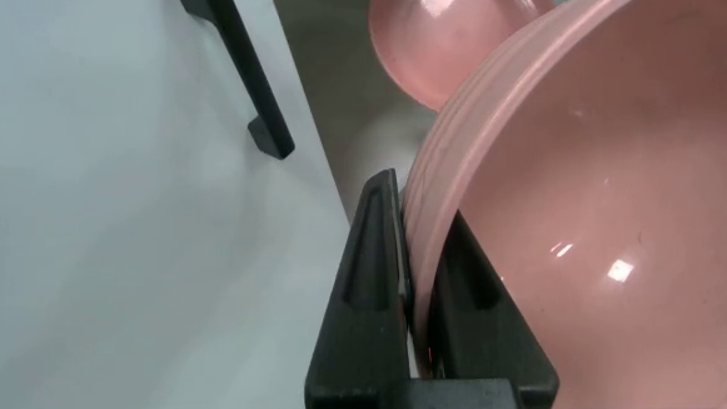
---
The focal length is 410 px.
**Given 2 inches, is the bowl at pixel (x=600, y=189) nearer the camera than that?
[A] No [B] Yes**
[A]

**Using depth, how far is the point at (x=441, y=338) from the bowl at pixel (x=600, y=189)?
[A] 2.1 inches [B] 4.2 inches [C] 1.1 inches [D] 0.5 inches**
[B]

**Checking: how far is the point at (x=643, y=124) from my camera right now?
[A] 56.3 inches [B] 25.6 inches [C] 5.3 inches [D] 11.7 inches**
[C]

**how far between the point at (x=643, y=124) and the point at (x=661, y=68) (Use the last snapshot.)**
0.8 inches

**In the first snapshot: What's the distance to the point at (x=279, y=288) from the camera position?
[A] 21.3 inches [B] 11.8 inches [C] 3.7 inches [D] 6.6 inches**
[B]

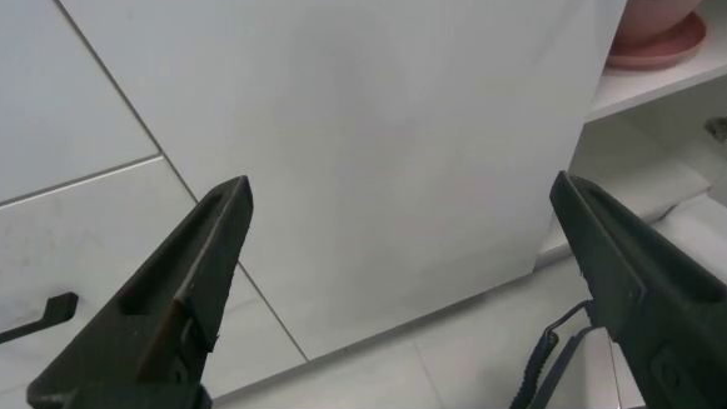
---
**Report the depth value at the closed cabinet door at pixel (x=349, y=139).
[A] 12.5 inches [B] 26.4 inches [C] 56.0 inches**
[A]

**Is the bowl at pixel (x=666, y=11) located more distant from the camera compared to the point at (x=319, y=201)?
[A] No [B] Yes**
[B]

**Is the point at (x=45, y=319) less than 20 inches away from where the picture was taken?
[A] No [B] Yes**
[B]

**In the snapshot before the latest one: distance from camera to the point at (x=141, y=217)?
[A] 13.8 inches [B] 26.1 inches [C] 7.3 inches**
[C]

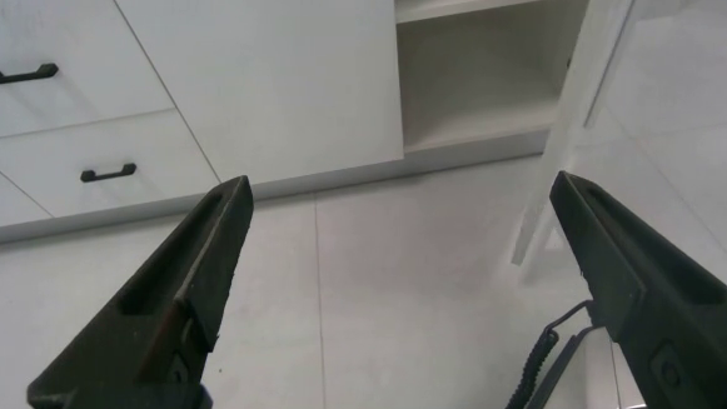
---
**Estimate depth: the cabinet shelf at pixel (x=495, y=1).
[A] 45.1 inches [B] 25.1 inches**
[B]

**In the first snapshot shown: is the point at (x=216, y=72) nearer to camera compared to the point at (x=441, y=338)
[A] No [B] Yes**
[A]

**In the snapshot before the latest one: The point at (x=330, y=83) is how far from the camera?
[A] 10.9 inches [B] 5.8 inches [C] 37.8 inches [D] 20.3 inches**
[A]

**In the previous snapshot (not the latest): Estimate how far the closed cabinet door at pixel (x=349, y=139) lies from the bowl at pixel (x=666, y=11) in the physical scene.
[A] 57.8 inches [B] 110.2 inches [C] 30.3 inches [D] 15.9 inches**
[D]

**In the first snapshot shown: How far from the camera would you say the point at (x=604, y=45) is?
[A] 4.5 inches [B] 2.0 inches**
[A]

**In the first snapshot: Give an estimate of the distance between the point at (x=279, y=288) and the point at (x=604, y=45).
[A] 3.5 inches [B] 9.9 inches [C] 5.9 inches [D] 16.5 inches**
[B]

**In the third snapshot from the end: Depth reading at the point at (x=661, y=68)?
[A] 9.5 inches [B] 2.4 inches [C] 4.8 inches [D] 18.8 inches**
[C]

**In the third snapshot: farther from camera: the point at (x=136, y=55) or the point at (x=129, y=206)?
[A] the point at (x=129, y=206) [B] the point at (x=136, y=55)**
[A]

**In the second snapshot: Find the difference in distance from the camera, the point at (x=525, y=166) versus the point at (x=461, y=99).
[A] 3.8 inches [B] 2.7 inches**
[A]

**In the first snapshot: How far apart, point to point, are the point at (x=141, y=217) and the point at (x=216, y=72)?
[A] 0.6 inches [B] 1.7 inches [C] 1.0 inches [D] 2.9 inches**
[D]

